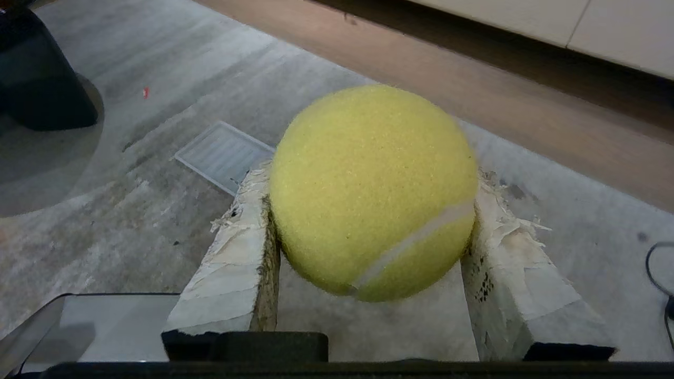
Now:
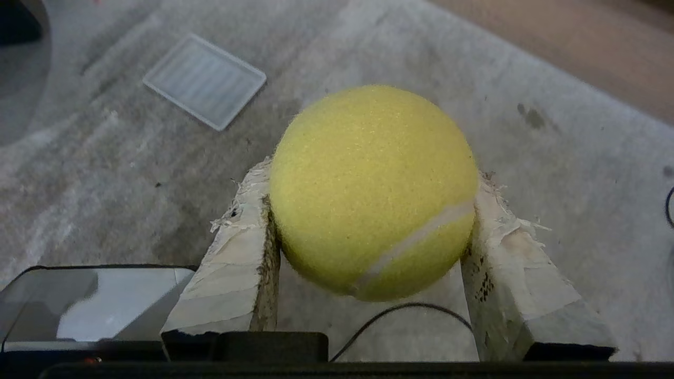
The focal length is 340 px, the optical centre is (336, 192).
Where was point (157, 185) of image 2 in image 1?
[175, 243]
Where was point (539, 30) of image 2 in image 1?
[511, 121]
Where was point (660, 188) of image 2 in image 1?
[637, 251]
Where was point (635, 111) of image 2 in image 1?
[602, 186]
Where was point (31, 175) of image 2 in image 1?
[62, 233]
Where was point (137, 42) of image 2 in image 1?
[173, 127]
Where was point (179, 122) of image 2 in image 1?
[201, 190]
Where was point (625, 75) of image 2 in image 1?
[589, 157]
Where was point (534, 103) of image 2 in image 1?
[513, 179]
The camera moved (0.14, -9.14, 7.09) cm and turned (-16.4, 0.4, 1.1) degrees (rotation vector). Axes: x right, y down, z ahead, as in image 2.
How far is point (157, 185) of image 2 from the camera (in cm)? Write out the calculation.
Same point in image 1: (175, 243)
Lens distortion: small
Corrected for the turn = (175, 243) rotated by (16.4, -0.4, -1.1) degrees = (173, 148)
Parallax in y = 148 − 185 = -37 px
Pixels from centre = 148 − 192 = -44 px
Depth = (focal length × move down − pixels from centre × move ahead) ÷ parallax = (340 × (-9.14) − (-44) × 7.09) ÷ (-37) = (-3107.6 − (-311.96)) ÷ (-37) = -2795.64 ÷ (-37) = 75.6 cm
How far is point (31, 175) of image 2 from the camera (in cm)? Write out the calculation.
Same point in image 1: (62, 233)
Lens distortion: small
Corrected for the turn = (62, 233) rotated by (16.4, -0.4, -1.1) degrees = (57, 140)
Parallax in y = 140 − 175 = -35 px
Pixels from centre = 140 − 192 = -52 px
Depth = (focal length × move down − pixels from centre × move ahead) ÷ parallax = (340 × (-9.14) − (-52) × 7.09) ÷ (-35) = (-3107.6 − (-368.68)) ÷ (-35) = -2738.92 ÷ (-35) = 78.3 cm
